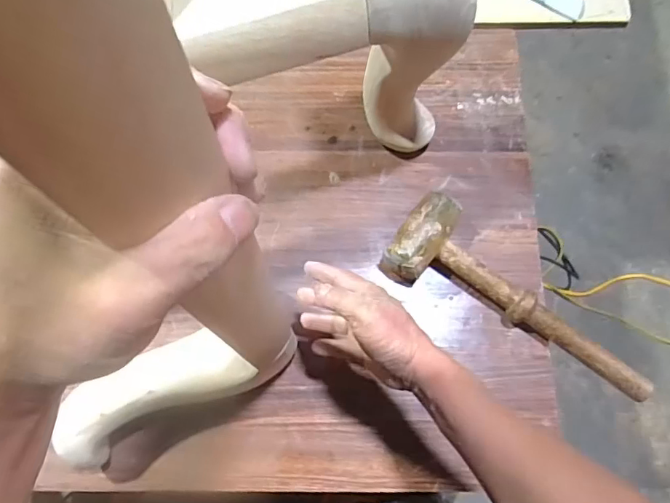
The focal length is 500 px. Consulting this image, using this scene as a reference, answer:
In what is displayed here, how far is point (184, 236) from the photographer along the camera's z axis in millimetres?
174

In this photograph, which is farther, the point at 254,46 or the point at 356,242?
the point at 356,242

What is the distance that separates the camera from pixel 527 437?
36.8cm

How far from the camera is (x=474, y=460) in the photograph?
1.279ft

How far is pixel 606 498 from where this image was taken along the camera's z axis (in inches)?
12.55

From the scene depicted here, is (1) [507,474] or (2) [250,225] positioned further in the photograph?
(1) [507,474]

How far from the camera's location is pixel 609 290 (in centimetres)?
149.3

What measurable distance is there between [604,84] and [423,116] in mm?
1175

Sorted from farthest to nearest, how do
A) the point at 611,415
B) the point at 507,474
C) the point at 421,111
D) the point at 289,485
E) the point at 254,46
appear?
the point at 611,415 > the point at 421,111 > the point at 289,485 > the point at 254,46 > the point at 507,474

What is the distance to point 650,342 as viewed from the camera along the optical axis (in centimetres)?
141.6

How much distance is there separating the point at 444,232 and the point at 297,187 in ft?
0.696

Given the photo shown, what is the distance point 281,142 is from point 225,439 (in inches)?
15.99

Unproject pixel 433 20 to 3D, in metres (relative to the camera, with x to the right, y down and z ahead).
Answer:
(0.090, -0.211, 0.469)

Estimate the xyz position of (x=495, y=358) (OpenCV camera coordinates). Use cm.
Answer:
(20.3, 13.6, 62.7)

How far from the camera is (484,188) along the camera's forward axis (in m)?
0.694

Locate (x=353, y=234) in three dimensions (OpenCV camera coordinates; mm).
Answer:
(25, -23, 692)

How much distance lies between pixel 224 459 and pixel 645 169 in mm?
1491

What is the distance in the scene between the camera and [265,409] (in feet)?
1.997

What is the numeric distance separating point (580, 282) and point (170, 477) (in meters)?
1.258

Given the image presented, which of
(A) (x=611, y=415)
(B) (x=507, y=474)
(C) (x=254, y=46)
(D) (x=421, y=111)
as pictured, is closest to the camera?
(B) (x=507, y=474)

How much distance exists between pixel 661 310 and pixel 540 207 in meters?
0.441

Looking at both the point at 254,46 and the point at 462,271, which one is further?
the point at 462,271

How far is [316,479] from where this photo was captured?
590mm
